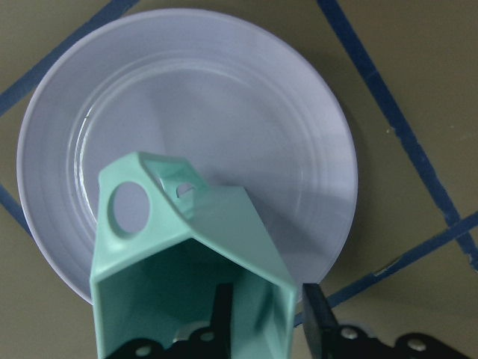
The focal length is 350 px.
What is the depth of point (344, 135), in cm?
19.5
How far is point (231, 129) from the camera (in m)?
0.217
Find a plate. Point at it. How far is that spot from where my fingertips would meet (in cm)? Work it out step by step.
Where the fingertips would meet: at (267, 305), depth ≈ 16.0 cm
Plate: at (196, 85), depth ≈ 21.0 cm
Forward = object depth - fingertip depth = 21.0 - 16.0 = 5.0 cm
Right of the fingertips ≈ -3.9 cm
Down from the fingertips ≈ -11.5 cm
Straight-line distance = sqrt(forward^2 + right^2 + down^2) = sqrt(5.0^2 + (-3.9)^2 + (-11.5)^2) = 13.1 cm
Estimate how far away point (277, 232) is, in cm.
23.2
